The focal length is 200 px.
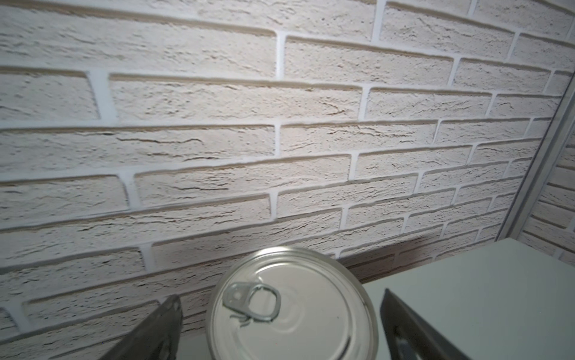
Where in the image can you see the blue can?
(292, 311)

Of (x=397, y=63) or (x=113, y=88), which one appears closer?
(x=113, y=88)

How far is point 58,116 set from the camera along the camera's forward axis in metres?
0.193

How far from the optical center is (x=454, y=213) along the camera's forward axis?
502 mm

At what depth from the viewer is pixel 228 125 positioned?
248 millimetres

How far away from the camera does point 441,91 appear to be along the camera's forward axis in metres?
0.344

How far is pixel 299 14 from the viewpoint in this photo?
229mm

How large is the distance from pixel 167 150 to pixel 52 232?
152 mm

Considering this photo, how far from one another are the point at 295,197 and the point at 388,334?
24.1 centimetres

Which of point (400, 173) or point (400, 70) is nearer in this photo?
point (400, 70)

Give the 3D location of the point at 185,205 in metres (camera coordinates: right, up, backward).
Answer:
(-0.127, -0.021, -0.266)

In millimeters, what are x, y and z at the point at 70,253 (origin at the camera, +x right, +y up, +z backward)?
(-252, -73, -241)

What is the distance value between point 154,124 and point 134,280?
204mm

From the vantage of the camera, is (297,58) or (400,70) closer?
(297,58)

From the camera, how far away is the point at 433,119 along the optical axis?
36.2cm

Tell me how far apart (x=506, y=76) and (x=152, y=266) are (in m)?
0.687

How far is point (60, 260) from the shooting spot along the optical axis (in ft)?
0.786

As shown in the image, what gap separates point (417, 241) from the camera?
0.489 m
